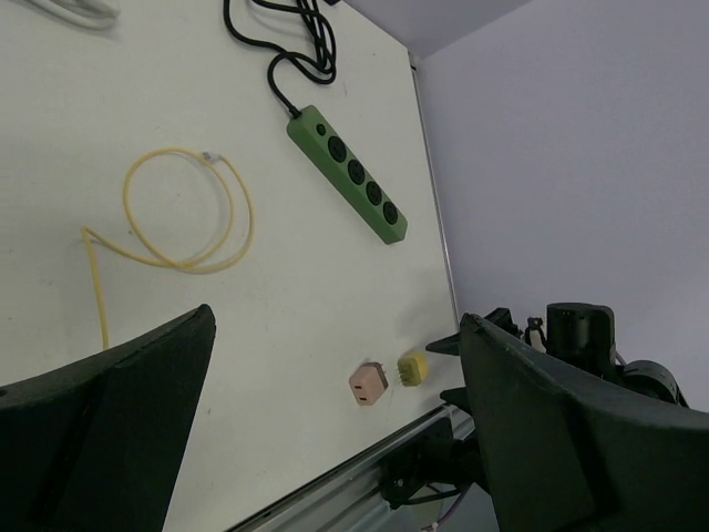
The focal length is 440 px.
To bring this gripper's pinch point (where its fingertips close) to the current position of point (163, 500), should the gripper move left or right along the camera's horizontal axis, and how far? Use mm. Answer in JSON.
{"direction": "left", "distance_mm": 43}

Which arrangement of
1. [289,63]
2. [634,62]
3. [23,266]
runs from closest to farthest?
1. [23,266]
2. [289,63]
3. [634,62]

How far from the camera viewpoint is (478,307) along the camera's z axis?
0.894 meters

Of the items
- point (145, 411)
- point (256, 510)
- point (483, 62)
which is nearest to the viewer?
point (145, 411)

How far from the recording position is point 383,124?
0.761m

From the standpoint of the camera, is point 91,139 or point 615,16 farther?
point 615,16

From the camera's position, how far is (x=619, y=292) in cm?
73.7

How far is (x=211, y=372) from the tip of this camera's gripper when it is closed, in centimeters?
30.8

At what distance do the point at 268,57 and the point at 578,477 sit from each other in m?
0.592

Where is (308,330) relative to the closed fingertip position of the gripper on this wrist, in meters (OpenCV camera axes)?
(-0.048, 0.058, 0.379)

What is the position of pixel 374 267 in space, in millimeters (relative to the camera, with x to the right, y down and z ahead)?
(34, -2, 663)

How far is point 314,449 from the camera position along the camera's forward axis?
0.502m

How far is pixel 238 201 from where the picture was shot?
0.479m

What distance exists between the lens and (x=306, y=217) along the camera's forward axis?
22.04 inches

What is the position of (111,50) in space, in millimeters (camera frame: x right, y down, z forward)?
(-220, -199, 391)

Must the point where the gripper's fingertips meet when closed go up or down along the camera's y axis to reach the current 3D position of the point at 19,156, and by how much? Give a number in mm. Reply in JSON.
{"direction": "up", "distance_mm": 102}

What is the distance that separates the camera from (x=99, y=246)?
0.355 m

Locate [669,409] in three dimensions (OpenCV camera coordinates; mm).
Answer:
(53, 24, 72)

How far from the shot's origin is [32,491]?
0.068m

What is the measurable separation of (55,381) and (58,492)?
2.0 centimetres

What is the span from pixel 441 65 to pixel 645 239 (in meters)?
0.530

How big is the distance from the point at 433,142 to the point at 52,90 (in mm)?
739

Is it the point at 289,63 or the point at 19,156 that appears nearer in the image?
the point at 19,156

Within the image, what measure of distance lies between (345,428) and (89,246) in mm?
361

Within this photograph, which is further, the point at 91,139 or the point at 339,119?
the point at 339,119

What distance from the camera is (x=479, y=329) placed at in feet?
0.421

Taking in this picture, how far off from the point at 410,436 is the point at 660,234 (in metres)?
0.518
